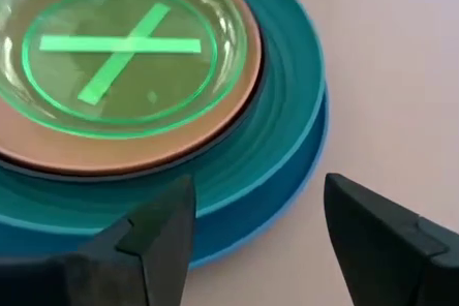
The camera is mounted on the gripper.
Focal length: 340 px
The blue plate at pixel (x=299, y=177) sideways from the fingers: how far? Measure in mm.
Right: 31 millimetres
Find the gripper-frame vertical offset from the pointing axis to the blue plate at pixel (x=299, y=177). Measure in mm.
Down: 32 millimetres
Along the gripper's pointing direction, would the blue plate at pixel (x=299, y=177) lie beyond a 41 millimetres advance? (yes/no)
Yes
